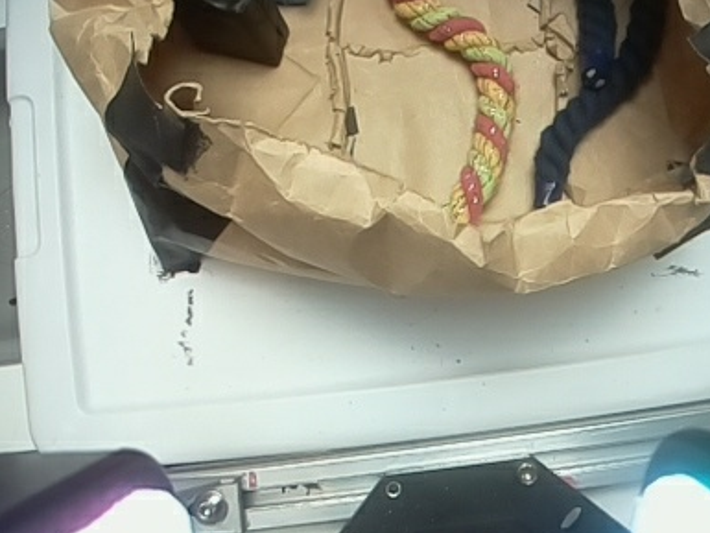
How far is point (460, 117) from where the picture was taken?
30.2 cm.
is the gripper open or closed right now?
It looks open, with the two fingertips far apart at the bottom corners.
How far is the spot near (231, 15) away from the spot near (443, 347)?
18.2 cm.
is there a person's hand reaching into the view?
No, no hand is visible.
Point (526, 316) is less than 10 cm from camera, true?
No.
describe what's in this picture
A crumpled brown paper bag with black tape on it sits on a white plastic surface, holding a multicolored twisted rope, a dark blue rope and some black items, with gripper parts along the bottom edge.
